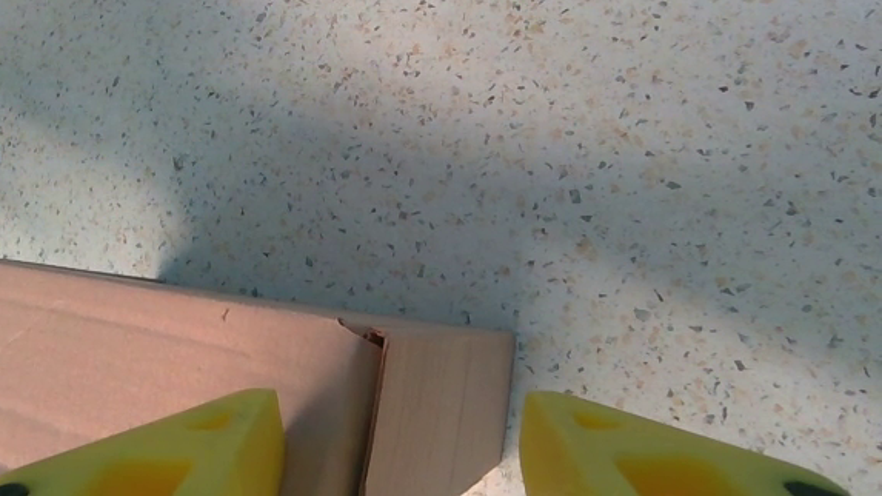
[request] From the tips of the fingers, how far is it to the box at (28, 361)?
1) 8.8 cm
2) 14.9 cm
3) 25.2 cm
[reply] 1)
